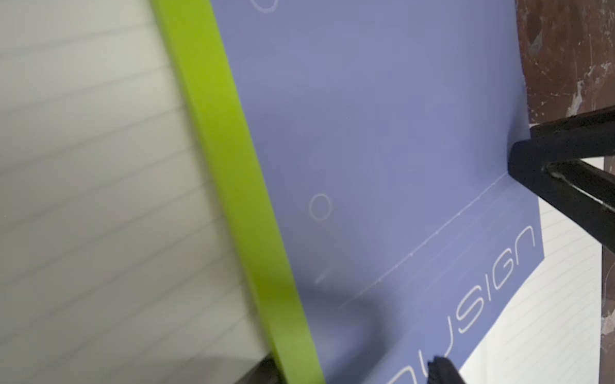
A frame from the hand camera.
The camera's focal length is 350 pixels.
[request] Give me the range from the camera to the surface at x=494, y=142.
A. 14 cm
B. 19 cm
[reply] A. 14 cm
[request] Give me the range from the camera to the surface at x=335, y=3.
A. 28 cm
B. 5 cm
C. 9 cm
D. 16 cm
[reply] C. 9 cm
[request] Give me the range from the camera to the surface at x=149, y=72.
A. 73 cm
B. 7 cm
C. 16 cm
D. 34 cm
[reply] B. 7 cm
